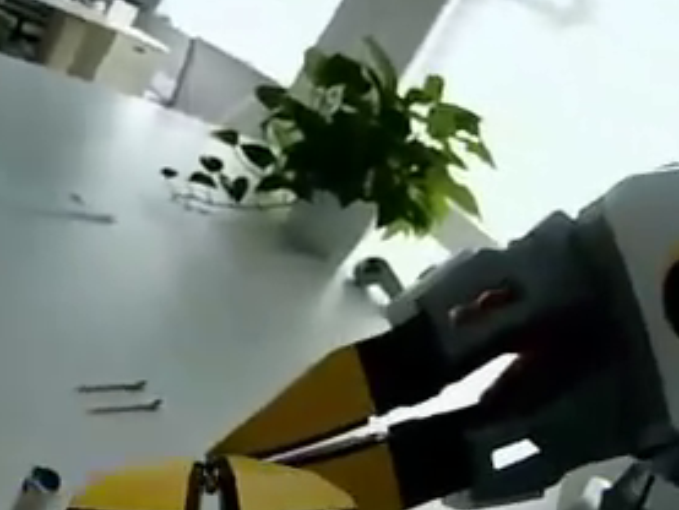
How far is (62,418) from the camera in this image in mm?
262

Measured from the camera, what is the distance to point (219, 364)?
16.69 inches

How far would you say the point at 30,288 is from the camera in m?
0.336

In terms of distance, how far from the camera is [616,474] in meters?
2.017

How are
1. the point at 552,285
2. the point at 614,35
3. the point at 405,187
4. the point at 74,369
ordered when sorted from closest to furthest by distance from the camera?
the point at 552,285
the point at 74,369
the point at 405,187
the point at 614,35

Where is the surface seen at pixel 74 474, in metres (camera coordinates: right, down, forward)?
(-0.135, 0.122, 0.236)

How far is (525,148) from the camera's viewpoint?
253.2 cm

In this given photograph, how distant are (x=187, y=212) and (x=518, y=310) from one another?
1.971 feet

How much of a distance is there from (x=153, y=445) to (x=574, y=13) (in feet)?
9.553

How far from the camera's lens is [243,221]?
31.48 inches

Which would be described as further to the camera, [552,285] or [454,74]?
[454,74]

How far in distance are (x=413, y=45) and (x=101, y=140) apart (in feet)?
7.607

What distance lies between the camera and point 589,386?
0.145 metres

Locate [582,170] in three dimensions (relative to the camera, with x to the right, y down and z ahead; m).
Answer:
(1.245, -0.394, 2.395)

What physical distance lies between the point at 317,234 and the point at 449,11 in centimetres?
233.2

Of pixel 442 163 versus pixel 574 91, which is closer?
pixel 442 163

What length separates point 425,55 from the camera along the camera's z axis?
9.048 ft

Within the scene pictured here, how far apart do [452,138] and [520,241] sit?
0.706 m

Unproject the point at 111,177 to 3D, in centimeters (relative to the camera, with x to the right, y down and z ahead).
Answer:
(-29.2, -10.1, 62.2)

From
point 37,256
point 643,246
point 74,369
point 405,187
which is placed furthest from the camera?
point 405,187

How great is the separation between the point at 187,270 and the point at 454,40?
2.627 metres

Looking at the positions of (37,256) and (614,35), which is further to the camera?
(614,35)

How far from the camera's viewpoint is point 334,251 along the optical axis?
0.880 meters
